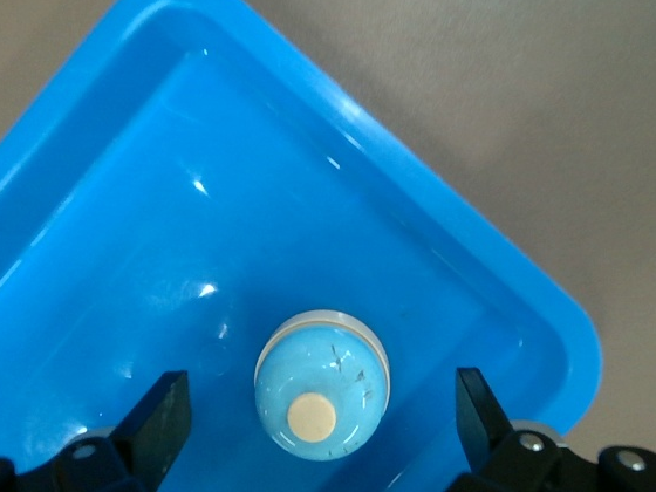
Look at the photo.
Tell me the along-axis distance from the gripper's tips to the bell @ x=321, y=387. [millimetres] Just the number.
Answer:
25
